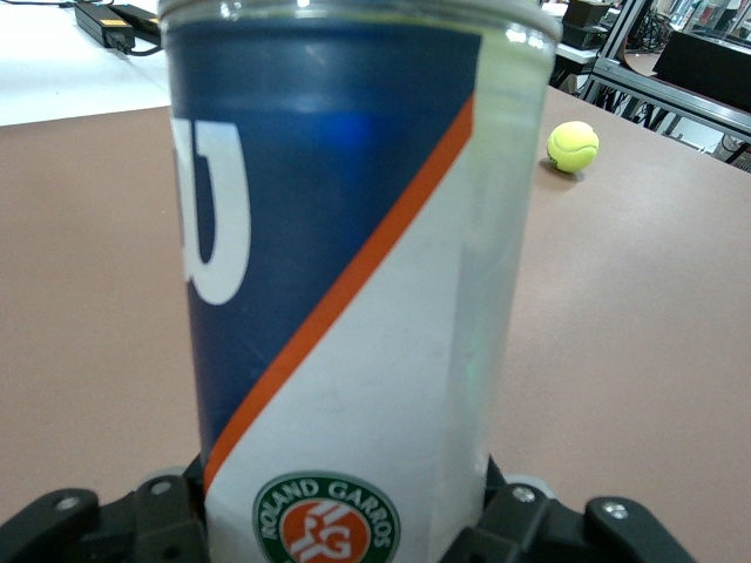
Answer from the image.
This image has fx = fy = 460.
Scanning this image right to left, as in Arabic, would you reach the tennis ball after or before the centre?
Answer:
before
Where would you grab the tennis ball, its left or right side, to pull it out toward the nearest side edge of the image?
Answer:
right
